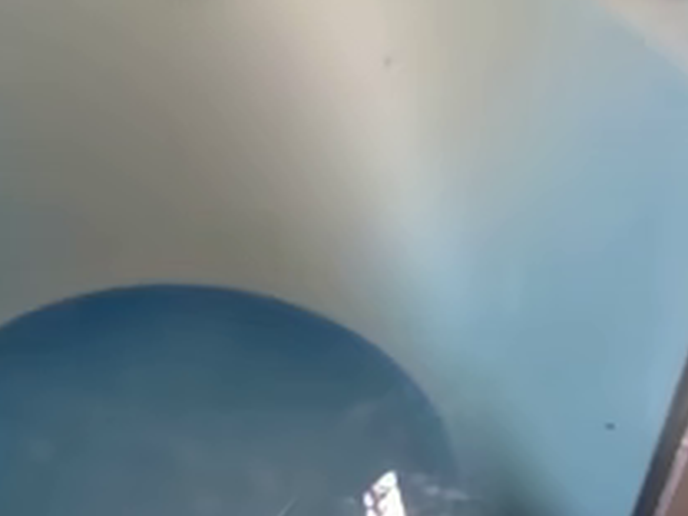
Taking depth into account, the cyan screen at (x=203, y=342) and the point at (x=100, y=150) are 16 millimeters apart.
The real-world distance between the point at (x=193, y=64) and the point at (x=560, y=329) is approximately 31 millimeters.
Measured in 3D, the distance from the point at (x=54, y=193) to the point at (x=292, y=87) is 17 millimeters.
